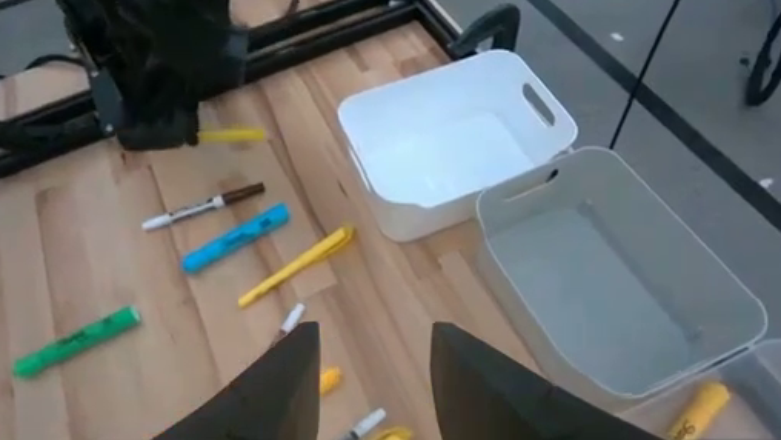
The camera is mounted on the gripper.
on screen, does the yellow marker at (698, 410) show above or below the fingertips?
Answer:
Below.
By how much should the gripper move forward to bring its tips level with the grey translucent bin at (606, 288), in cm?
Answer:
31.6 centimetres.
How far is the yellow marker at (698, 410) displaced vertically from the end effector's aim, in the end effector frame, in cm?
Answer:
Down by 18.5 centimetres.
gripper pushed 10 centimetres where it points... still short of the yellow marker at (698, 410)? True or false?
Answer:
True.
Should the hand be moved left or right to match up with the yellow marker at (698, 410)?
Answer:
Right.
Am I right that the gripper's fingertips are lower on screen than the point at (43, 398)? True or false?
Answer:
False.
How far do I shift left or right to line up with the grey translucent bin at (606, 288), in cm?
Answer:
Right by 23.7 centimetres.
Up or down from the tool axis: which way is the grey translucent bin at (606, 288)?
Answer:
Down.
